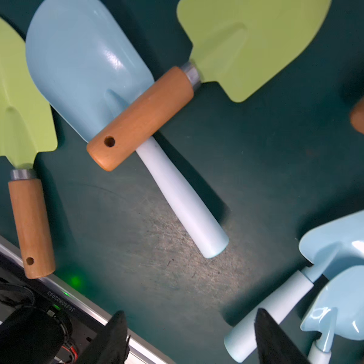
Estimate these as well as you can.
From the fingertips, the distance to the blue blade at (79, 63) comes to 16.5 cm.
